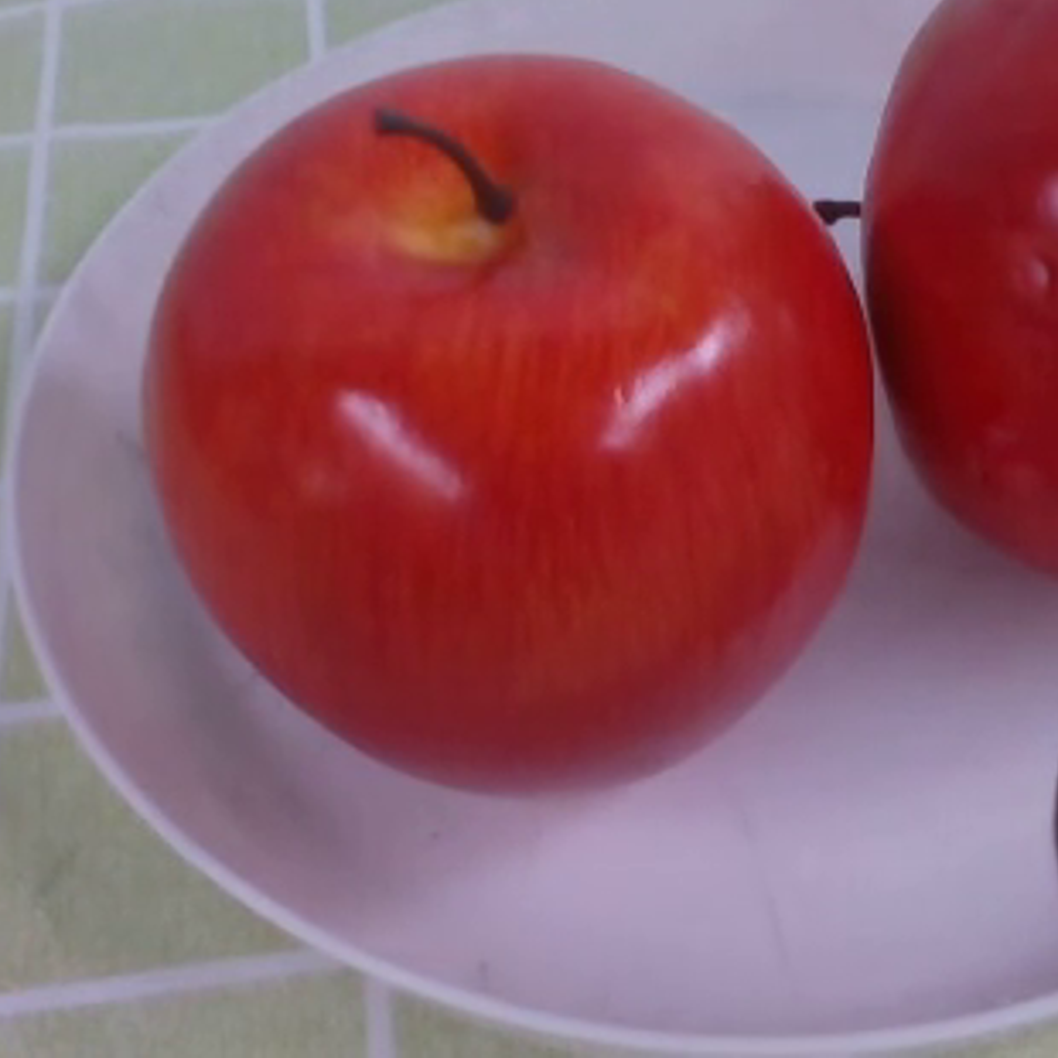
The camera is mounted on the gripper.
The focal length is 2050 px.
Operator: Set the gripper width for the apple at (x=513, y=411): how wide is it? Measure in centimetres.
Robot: about 7.8 cm
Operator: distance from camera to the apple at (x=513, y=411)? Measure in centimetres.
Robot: about 19.9 cm
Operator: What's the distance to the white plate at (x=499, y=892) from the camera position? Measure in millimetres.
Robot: about 236 mm
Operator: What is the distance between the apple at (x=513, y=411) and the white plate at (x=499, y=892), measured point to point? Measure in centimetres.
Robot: about 6.8 cm
